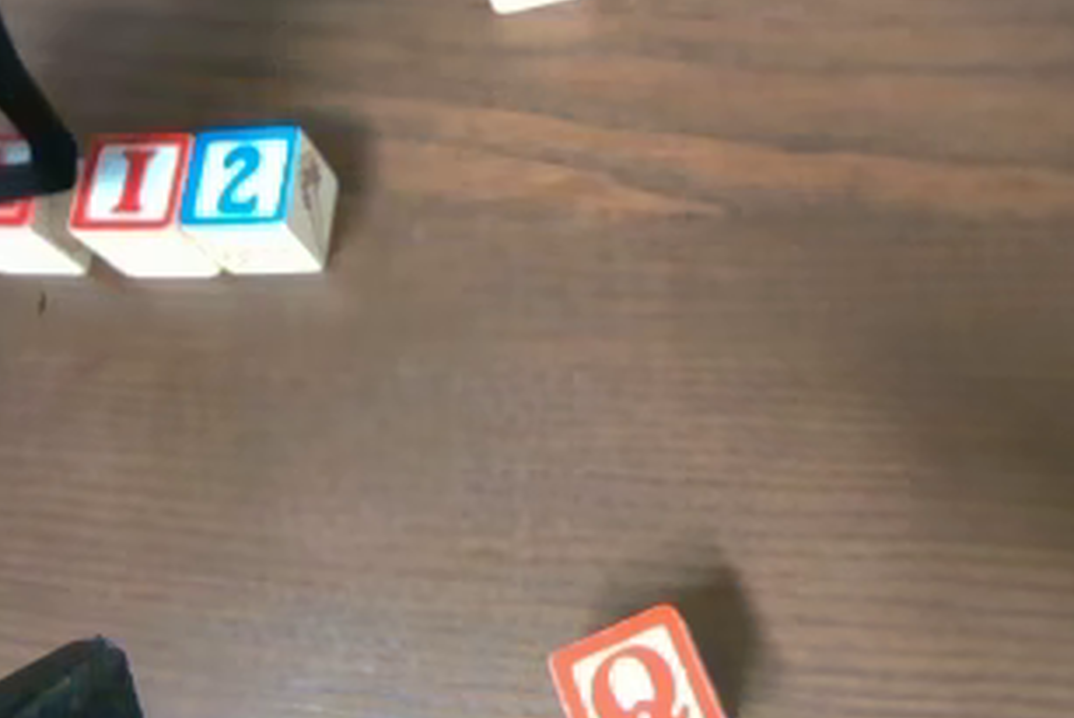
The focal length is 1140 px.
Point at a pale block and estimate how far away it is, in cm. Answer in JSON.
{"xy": [138, 162], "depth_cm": 30.4}
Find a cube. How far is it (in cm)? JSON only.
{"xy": [260, 180], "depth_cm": 29.8}
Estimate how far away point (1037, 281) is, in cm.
30.0
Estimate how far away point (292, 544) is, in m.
0.29
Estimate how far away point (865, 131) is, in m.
0.32
